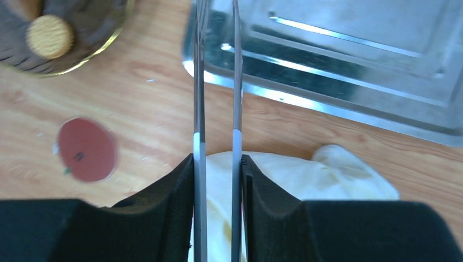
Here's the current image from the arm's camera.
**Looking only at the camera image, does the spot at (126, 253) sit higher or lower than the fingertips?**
The spot at (126, 253) is lower in the camera image.

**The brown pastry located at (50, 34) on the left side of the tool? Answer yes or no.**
Yes

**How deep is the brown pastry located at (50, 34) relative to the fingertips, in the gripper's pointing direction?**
The along-axis distance from the fingertips to the brown pastry located at (50, 34) works out to 0.175 m.

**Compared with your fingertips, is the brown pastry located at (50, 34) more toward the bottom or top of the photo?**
The brown pastry located at (50, 34) is nearer the top of the photo than the fingertips.

